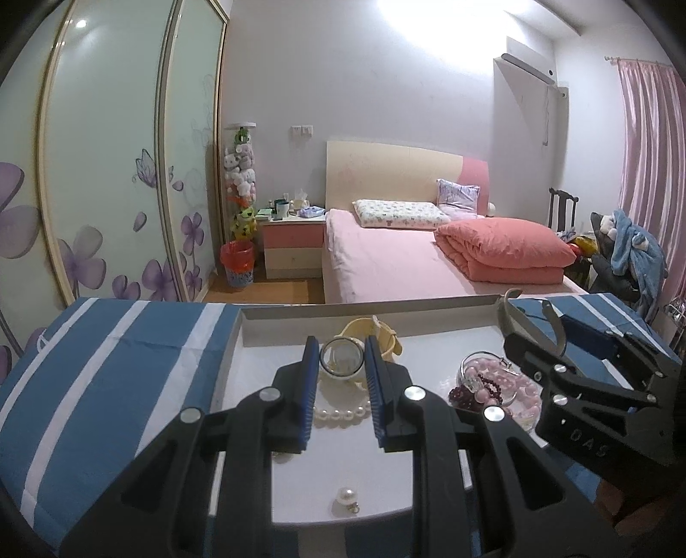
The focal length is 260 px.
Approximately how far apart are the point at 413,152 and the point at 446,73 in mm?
880

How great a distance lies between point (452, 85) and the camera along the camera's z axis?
1.70 metres

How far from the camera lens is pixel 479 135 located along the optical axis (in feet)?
6.29

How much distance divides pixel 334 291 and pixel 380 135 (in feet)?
4.67

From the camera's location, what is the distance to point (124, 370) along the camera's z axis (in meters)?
0.19

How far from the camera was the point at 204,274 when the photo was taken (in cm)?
171.5

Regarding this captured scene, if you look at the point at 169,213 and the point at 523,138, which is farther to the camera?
the point at 523,138

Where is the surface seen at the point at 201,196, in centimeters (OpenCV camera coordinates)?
(-99.0, -58.8, 159.5)

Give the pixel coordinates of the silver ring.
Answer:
(342, 365)

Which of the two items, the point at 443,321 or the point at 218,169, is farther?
the point at 218,169

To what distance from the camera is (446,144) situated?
1.94 metres

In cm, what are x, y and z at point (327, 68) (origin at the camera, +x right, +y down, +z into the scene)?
(-11.5, -167.4, 158.8)

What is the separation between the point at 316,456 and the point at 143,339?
0.786 ft

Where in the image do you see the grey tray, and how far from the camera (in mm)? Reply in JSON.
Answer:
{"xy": [450, 307], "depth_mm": 299}

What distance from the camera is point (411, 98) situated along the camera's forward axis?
1755 mm

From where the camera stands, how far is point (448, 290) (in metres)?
1.02

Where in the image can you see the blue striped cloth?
(107, 356)

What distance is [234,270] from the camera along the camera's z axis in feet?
5.73

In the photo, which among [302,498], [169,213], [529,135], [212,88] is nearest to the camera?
[302,498]

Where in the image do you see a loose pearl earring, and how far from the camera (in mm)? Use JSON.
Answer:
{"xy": [346, 497], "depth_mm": 120}

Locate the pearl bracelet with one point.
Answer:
[341,412]

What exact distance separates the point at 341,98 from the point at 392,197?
924 mm
